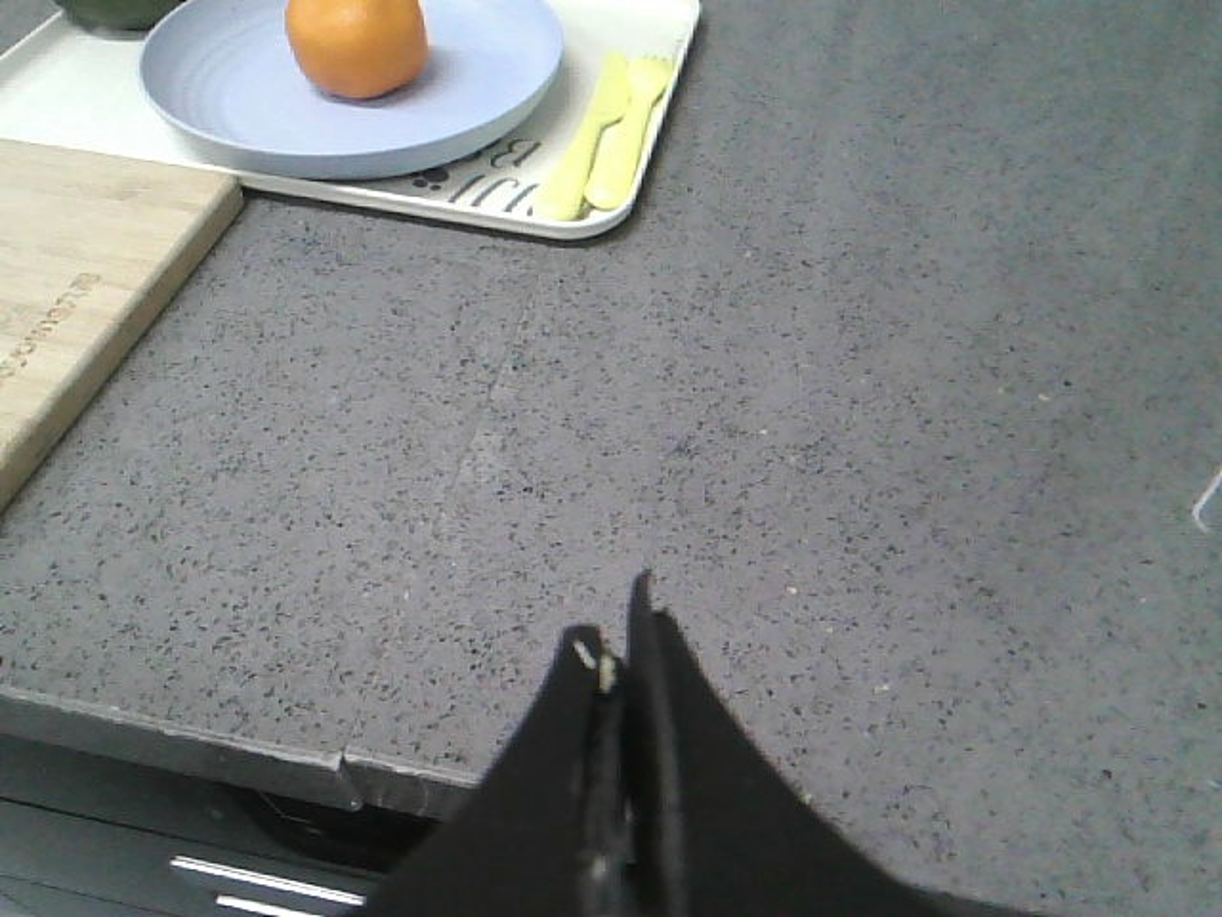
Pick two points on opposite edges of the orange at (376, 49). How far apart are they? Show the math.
Real span: about 6.9 cm
Edge pixels: (293, 49), (426, 49)
Span in pixels = 426 - 293 = 133 px
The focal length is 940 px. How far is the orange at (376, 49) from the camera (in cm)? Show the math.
Depth = focal length * real span / span in pixels = 940 * 6.9 / 133 = 48.8 cm
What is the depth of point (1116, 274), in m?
0.448
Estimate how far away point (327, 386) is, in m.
0.392
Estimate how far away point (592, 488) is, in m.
0.358
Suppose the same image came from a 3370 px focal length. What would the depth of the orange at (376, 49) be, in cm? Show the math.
Depth = focal length * real span / span in pixels = 3370 * 6.9 / 133 = 174.8 cm
